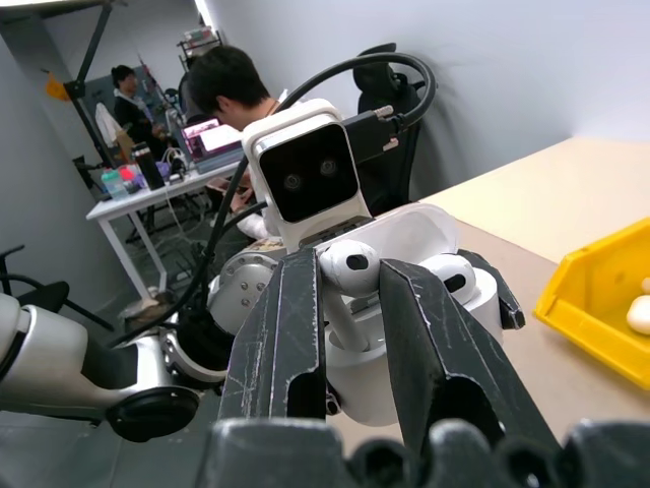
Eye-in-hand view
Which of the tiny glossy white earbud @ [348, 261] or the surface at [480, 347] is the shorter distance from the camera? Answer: The surface at [480, 347] is closer to the camera.
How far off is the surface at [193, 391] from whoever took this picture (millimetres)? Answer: It's 310 mm away.
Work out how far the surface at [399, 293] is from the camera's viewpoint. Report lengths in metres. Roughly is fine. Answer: Somewhere near 0.08 m.
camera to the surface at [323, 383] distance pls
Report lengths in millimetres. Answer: Close to 61 mm.
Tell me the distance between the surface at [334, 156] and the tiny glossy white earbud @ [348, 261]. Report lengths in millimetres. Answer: ~96 mm
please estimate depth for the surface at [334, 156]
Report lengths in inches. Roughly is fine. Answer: About 7 in.
